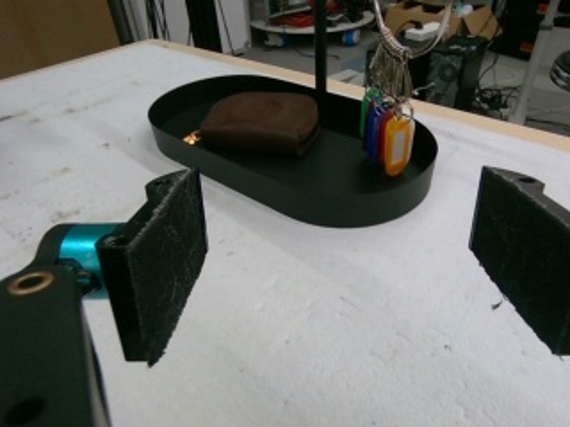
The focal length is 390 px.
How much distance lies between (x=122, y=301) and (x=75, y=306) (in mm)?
14

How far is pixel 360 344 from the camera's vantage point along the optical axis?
0.207m

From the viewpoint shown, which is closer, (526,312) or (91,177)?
(526,312)

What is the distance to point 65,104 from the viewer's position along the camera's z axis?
50.2 centimetres

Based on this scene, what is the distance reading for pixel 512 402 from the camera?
0.580 feet

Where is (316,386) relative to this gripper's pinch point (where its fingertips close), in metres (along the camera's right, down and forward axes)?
(0.000, 0.080, 0.080)

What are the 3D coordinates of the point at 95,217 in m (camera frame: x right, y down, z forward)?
(-0.148, 0.003, 0.312)

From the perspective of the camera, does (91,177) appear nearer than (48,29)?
Yes

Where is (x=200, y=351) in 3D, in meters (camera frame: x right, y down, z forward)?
(-0.045, 0.075, 0.213)

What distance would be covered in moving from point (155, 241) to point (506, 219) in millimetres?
84

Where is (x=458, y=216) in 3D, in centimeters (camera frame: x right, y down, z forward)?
(13.1, 0.2, 28.3)

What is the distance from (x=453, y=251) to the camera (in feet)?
0.839

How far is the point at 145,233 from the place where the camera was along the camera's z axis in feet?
0.264

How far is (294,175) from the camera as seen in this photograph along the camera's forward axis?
1.111 feet

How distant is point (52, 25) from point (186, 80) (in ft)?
5.045

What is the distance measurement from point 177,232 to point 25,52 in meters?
1.995

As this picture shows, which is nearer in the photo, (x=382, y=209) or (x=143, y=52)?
(x=382, y=209)

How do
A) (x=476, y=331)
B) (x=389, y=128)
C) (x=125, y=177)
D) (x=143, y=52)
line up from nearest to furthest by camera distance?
(x=476, y=331) < (x=389, y=128) < (x=125, y=177) < (x=143, y=52)

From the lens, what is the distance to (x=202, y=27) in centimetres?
143.7

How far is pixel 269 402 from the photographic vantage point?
0.614 ft

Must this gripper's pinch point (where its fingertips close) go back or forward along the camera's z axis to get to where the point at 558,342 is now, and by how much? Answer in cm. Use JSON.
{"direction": "back", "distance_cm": 3.5}

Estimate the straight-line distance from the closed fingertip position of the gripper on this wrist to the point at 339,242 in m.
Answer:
0.160

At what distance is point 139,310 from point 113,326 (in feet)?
0.568

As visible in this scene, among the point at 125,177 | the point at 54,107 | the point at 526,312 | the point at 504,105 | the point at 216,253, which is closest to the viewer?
the point at 526,312

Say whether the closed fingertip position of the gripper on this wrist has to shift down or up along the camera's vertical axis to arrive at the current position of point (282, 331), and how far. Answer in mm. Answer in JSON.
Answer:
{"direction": "down", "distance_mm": 60}

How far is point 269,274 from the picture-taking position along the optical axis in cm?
25.2

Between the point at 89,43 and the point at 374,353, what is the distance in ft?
6.703
